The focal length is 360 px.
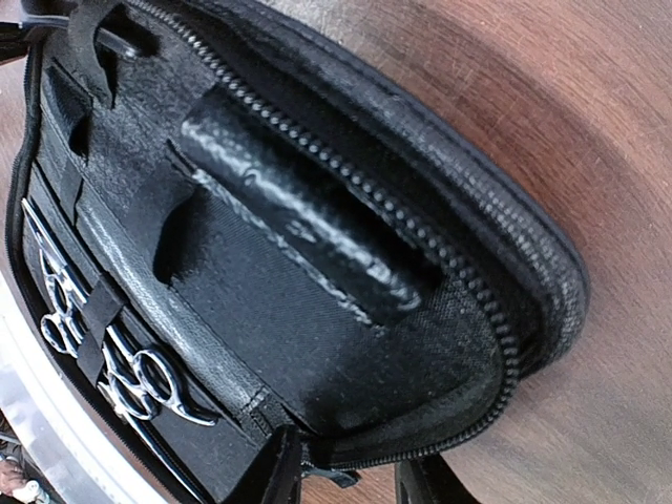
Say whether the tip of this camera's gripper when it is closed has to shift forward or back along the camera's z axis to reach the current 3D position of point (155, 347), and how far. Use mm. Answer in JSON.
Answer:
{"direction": "forward", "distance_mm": 33}

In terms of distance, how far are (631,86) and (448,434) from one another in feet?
0.31

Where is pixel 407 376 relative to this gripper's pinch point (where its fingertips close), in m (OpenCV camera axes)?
(0.015, -0.023, -0.008)

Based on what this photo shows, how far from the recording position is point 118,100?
0.328ft

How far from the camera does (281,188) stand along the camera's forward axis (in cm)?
7.2

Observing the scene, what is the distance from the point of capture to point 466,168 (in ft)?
0.23

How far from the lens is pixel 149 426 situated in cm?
14.3

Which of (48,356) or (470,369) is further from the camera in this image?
(48,356)

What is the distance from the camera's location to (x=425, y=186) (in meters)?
0.07

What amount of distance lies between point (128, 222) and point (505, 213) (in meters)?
0.12

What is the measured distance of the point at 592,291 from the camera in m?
0.07

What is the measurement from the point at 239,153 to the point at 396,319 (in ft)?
0.17

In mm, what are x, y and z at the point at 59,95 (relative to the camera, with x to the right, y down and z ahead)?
(-124, -68, 112)

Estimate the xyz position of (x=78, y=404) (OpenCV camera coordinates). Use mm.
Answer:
(-203, 120, 205)

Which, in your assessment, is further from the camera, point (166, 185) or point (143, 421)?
point (143, 421)

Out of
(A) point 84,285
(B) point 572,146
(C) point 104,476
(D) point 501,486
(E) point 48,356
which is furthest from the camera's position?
(C) point 104,476

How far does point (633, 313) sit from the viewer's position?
0.07m

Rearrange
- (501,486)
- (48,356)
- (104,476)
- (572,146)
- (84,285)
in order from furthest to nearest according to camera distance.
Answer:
(104,476) > (48,356) > (84,285) > (501,486) > (572,146)

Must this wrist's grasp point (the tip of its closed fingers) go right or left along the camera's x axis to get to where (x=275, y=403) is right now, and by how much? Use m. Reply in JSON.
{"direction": "left", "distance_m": 0.023}

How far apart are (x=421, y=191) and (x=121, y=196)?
0.10 m

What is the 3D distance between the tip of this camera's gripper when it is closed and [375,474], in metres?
0.03

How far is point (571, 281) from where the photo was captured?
0.07m

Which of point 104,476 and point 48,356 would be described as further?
point 104,476

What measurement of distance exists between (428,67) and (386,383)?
0.261 ft

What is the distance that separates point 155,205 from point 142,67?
46mm

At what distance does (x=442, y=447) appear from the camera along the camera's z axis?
74mm

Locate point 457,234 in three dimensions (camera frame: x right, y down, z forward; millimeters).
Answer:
(23, -3, 67)
